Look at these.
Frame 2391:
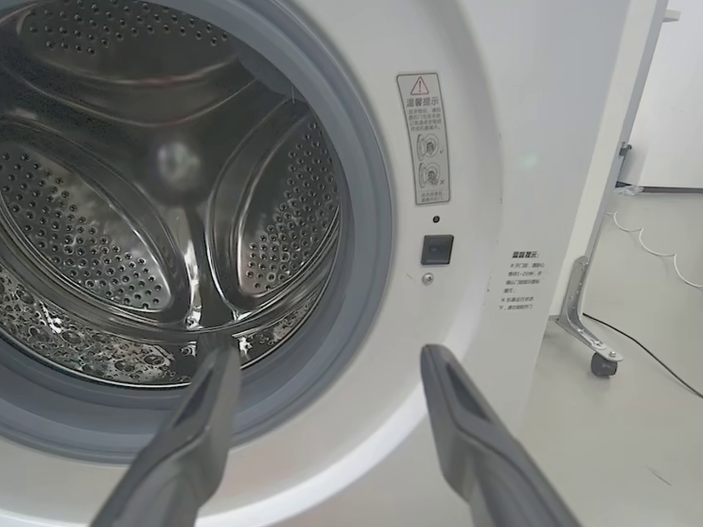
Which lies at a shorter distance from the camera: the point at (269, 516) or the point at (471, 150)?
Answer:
the point at (471, 150)
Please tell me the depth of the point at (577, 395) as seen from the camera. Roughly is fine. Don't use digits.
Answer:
one hundred centimetres
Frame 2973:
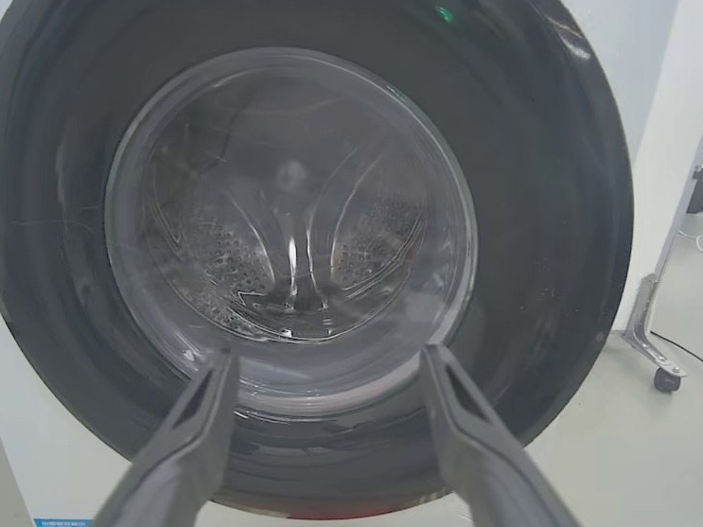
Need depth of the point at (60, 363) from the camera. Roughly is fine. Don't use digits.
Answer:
thirty-five centimetres
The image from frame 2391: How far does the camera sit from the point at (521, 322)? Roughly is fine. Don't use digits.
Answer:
thirty-four centimetres
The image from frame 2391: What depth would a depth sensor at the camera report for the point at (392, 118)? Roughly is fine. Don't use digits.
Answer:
twenty-eight centimetres
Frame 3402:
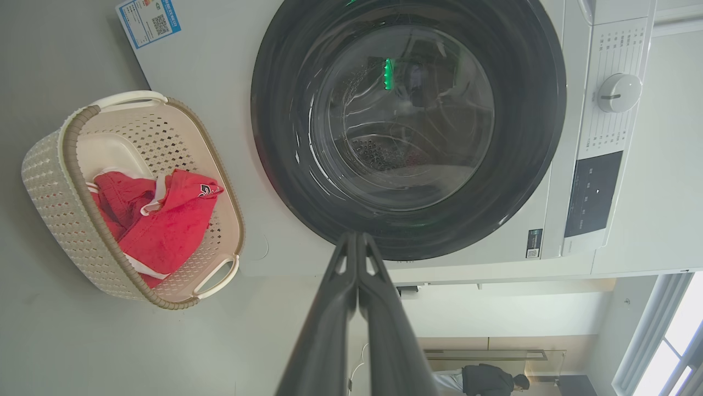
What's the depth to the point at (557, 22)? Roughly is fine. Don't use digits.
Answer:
thirty-three centimetres
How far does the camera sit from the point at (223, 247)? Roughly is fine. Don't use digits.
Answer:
forty-one centimetres
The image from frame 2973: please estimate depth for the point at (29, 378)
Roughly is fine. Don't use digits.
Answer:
thirty-nine centimetres
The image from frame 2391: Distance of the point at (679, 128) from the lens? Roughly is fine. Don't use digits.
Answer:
two hundred seventy-nine centimetres
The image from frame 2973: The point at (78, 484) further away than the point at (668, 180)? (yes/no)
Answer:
no
